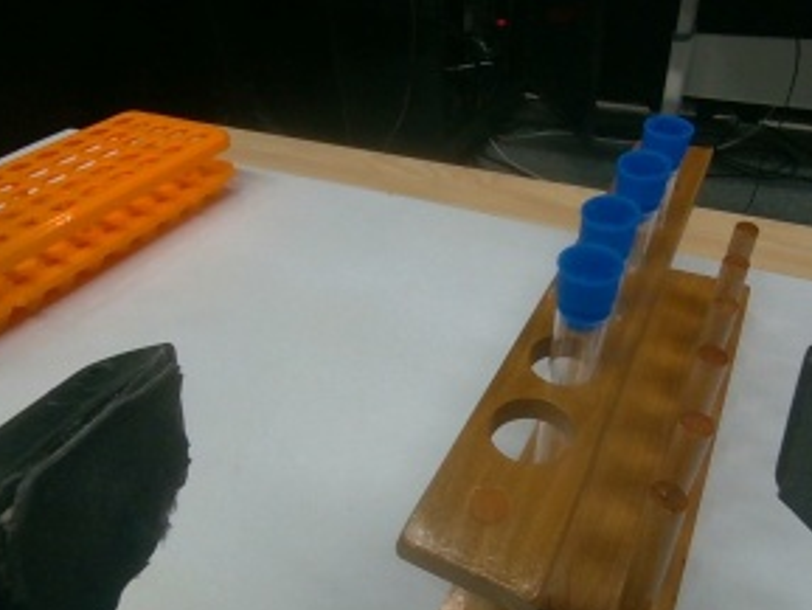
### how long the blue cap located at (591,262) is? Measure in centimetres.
2.1

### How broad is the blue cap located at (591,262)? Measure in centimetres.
1.4

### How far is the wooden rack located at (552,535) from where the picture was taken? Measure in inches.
5.5

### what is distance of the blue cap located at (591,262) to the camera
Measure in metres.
0.157

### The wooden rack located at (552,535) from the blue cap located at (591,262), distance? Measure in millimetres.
68

